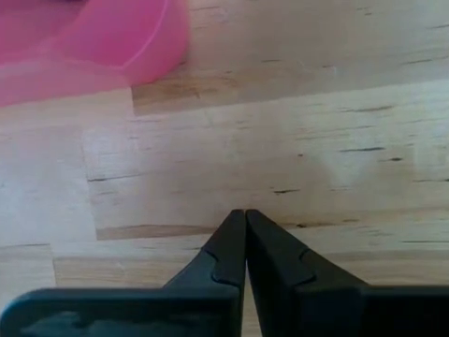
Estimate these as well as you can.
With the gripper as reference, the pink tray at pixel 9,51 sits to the left.
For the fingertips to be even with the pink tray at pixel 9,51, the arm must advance 2.8 cm.
